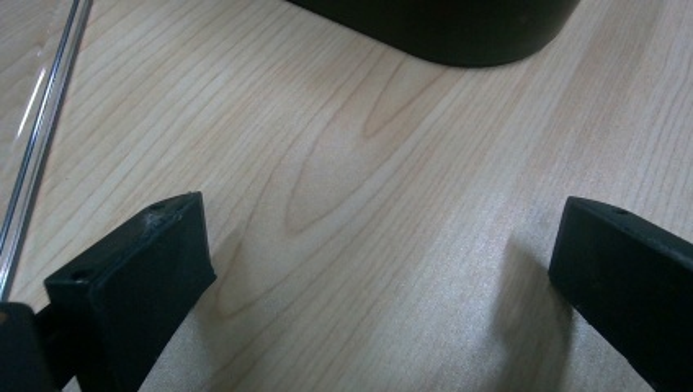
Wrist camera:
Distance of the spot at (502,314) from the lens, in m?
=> Roughly 0.09 m
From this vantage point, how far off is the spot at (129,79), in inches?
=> Roughly 5 in
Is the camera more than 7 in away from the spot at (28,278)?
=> Nope
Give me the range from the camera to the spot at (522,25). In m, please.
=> Roughly 0.11 m
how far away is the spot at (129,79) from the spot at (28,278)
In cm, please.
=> Roughly 7 cm
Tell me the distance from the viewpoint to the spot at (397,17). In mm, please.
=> Roughly 118 mm
